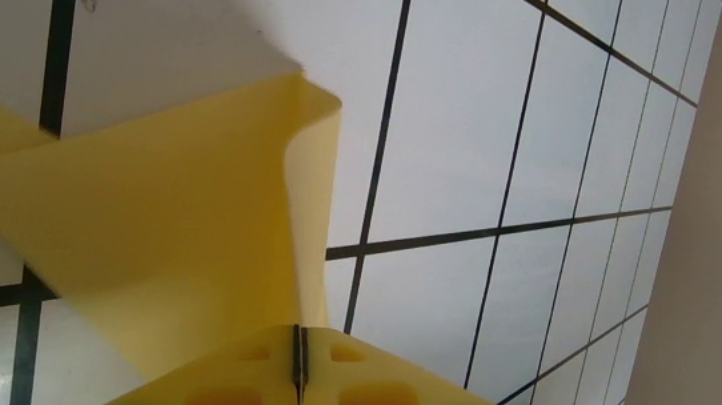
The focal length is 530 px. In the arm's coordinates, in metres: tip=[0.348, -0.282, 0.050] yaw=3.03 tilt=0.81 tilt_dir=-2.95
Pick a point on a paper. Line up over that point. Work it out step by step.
Paper: pixel (176, 221)
Spot straight below the gripper: (183, 284)
Gap right in the image ≈ -0.001 m
Gap up in the image ≈ 0.015 m
Image right, in the arm's axes = (cos(yaw), sin(yaw)) = (cos(3.03), sin(3.03)) = (-0.994, 0.111)
Image up, in the arm's axes = (-sin(yaw), cos(yaw)) = (-0.111, -0.994)
Move = gap right * image right + gap up * image up = -0.001 * (-0.994, 0.111) + 0.015 * (-0.111, -0.994) = (-0.001, -0.015) m
New position = tip + move = (0.348, -0.282) + (-0.001, -0.015) = (0.347, -0.297) m
Distance to move = sqrt((-0.001)^2 + (-0.015)^2) = 0.015 m
Lined up to begin with (within 0.02 m)? 0.015 < 0.02, so yes
